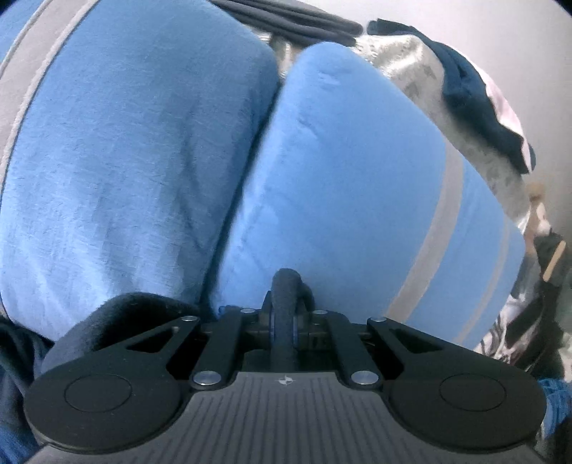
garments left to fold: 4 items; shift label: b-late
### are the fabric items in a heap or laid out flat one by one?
they're heaped together in a pile.

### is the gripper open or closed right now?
closed, or nearly closed

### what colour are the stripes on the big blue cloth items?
light grey

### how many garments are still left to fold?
4 items

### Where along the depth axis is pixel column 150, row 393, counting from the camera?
The camera is 0.049 m from pixel column 150, row 393.

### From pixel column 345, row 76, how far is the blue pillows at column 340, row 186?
0.097 m or so.

